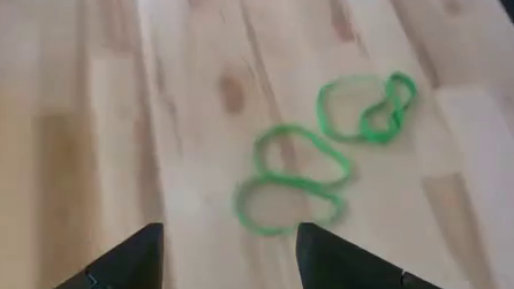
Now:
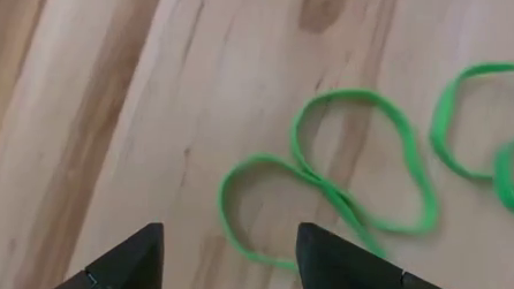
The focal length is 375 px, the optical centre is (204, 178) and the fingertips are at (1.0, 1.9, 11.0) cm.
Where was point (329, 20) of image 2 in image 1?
[241, 104]
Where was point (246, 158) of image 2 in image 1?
[238, 183]
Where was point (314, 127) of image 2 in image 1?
[264, 154]
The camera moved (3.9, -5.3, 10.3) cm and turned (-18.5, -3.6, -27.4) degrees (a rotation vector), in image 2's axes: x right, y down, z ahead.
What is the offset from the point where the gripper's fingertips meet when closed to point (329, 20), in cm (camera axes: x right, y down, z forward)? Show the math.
Same point in image 1: (241, 104)
Lens distortion: small, but the point shifts too little to triangulate reliably
Depth by eye ≈ 15.7 cm
Right of the camera = (x − centre x) × depth ÷ focal length = (329 − 204) × 15.7 ÷ 375 = 5.2 cm
Down from the camera = (y − centre y) × depth ÷ focal length = (20 − 178) × 15.7 ÷ 375 = -6.6 cm
From the fingertips = (right, down, depth) − fingertips = (5.2, -6.6, 15.7) − (1.0, 1.9, 11.0) = (4.2, -8.5, 4.7) cm
Would closing now pinch that exact spot? no
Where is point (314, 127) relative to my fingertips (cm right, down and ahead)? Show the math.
Same point in image 1: (264, 154)
Lens distortion: small
Corrected for the turn = (264, 154) rotated by (18.5, 3.6, 27.4) degrees = (327, 69)
Shift in y = 69 − 127 = -58 px
Pixels from centre = 69 − 178 = -109 px
Depth = (focal length × move down − pixels from centre × move ahead) ÷ shift = (375 × (-5.3) − (-109) × 10.3) ÷ (-58) = (-1987.5 − (-1122.7)) ÷ (-58) = -864.8 ÷ (-58) = 14.9 cm
Right of the camera = (x − centre x) × depth ÷ focal length = (314 − 204) × 14.9 ÷ 375 = 4.4 cm
Down from the camera = (y − centre y) × depth ÷ focal length = (127 − 178) × 14.9 ÷ 375 = -2.0 cm
From the fingertips = (right, down, depth) − fingertips = (4.4, -2.0, 14.9) − (1.0, 1.9, 11.0) = (3.4, -3.9, 3.9) cm
Would closing now pinch that exact spot? no
